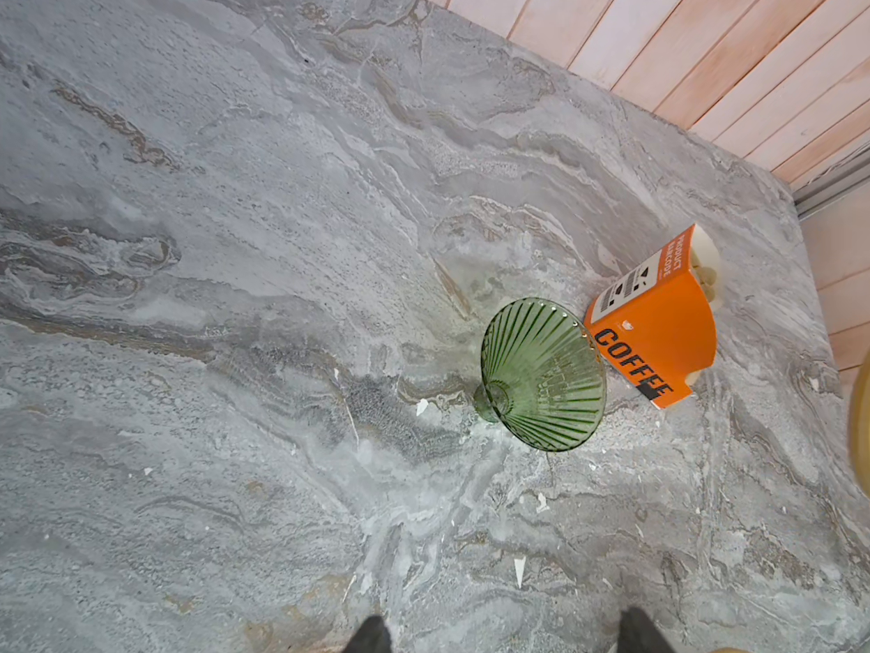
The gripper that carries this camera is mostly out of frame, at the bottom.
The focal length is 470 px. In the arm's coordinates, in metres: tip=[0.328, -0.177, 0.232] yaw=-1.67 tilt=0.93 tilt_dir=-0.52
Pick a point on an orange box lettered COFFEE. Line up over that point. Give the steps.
Orange box lettered COFFEE: pixel (655, 333)
Going straight down, the gripper lands at: (315, 587)
Error right in the image ≈ 0.237 m
Error up in the image ≈ 0.177 m
Image right, in the arm's axes = (cos(yaw), sin(yaw)) = (cos(-1.67), sin(-1.67)) = (-0.099, -0.995)
Image up, in the arm's axes = (-sin(yaw), cos(yaw)) = (0.995, -0.099)
Move = error right × image right + error up × image up = 0.237 × (-0.099, -0.995) + 0.177 × (0.995, -0.099) = (0.153, -0.253) m
New position = tip + move = (0.328, -0.177) + (0.153, -0.253) = (0.481, -0.430) m
Length of the move = √(0.153² + (-0.253)²) = 0.296 m
Lined up to begin with (within 0.02 m)? 0.296 ≥ 0.02, so no
